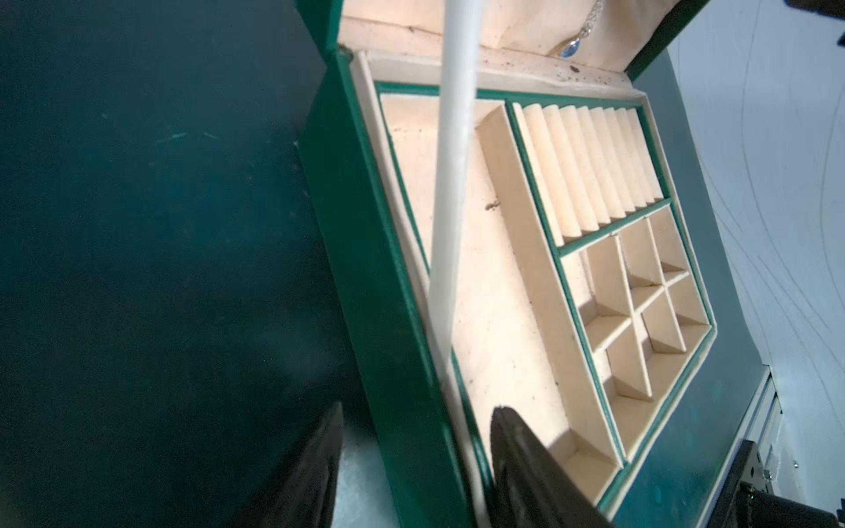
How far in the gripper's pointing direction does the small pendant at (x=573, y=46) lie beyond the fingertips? about 12.7cm
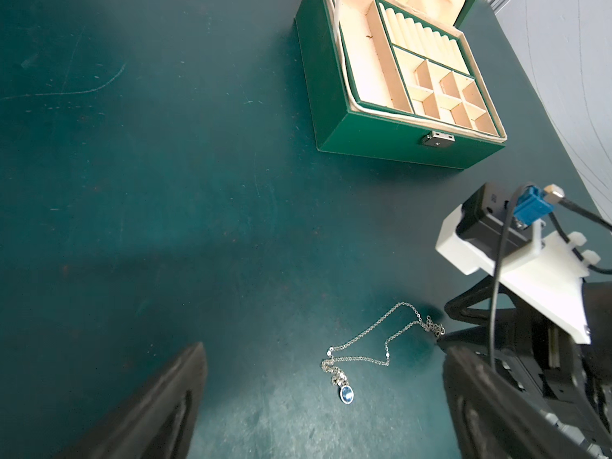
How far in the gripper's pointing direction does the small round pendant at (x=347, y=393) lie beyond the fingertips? about 5.5cm
